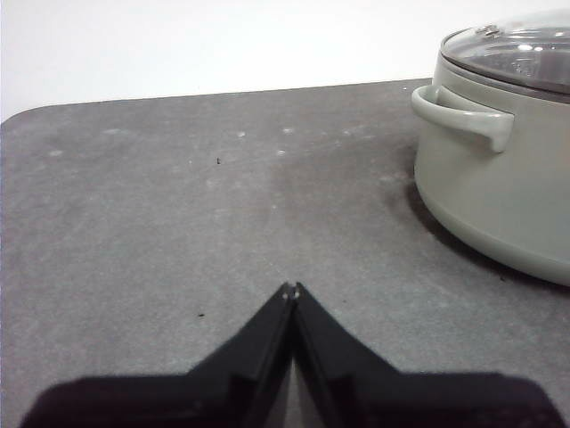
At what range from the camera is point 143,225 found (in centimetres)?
37.1

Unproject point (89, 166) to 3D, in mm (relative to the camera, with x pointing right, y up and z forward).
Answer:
(-239, 57, 481)

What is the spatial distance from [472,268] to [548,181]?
0.09m

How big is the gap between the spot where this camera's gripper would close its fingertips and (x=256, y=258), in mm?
195

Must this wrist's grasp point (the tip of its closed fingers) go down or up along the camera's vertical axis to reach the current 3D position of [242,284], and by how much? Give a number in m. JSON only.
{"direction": "down", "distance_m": 0.026}

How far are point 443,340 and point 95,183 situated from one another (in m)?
0.38

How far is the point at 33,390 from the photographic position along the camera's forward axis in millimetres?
233

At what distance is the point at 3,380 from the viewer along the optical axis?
0.784 feet

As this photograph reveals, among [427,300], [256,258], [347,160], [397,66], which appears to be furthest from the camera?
[397,66]

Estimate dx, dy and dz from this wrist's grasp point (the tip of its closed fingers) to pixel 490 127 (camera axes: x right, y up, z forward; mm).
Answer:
(118, 79, 109)

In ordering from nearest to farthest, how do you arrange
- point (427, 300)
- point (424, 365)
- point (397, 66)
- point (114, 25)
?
point (424, 365), point (427, 300), point (114, 25), point (397, 66)

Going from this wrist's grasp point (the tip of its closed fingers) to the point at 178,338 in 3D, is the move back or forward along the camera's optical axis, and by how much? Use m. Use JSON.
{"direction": "forward", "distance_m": 0.128}

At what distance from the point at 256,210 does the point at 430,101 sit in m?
0.18

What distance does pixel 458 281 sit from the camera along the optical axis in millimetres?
296

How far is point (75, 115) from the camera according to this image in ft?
2.11

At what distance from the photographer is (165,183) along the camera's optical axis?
44.0cm

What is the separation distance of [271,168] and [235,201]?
0.08 meters

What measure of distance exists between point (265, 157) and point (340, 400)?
43.5 cm

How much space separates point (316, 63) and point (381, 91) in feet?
0.41

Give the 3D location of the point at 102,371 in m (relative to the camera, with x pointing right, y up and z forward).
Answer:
(-0.112, -0.094, 0.242)

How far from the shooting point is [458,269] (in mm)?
306

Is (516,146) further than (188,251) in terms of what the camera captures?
No

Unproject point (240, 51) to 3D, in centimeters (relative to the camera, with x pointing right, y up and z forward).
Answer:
(-8.7, 27.5, 68.4)

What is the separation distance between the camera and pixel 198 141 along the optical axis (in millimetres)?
534

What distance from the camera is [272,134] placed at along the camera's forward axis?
1.790ft

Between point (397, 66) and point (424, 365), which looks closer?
point (424, 365)
